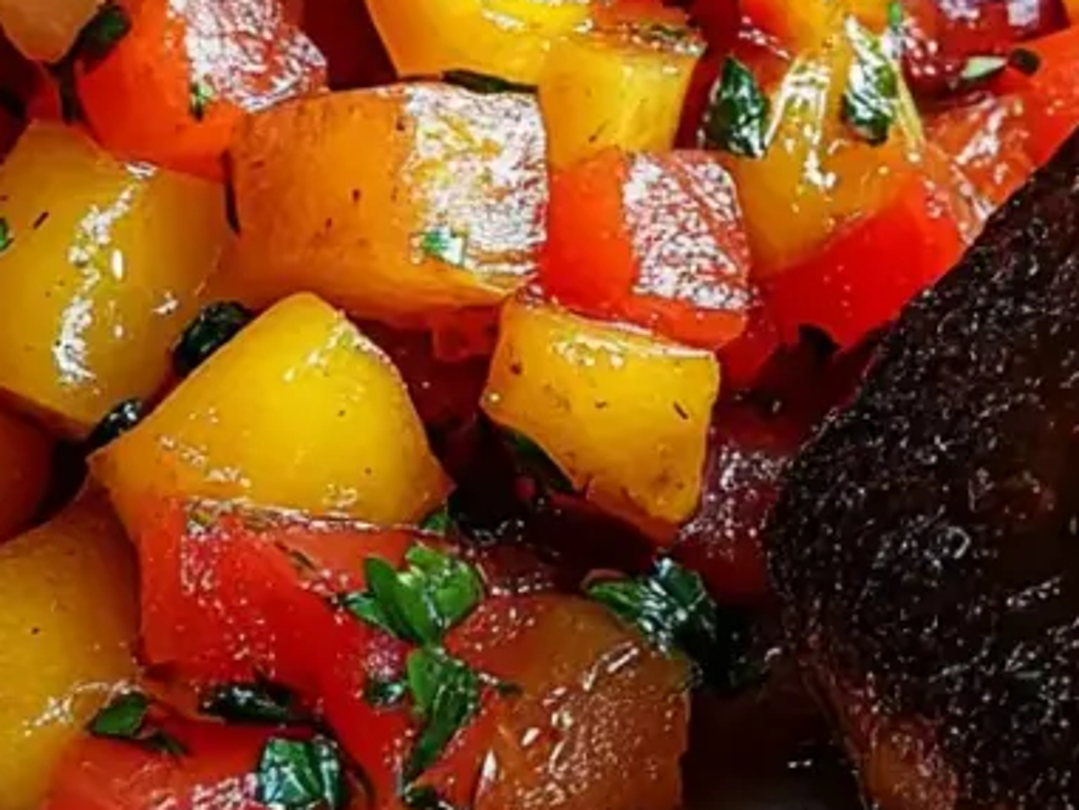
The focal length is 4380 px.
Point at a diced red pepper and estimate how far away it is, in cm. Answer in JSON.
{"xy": [298, 635], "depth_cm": 31.7}
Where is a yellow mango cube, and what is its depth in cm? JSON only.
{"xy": [284, 426], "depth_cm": 32.4}
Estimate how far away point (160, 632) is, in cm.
31.6
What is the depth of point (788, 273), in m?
0.35
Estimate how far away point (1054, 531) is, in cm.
30.3
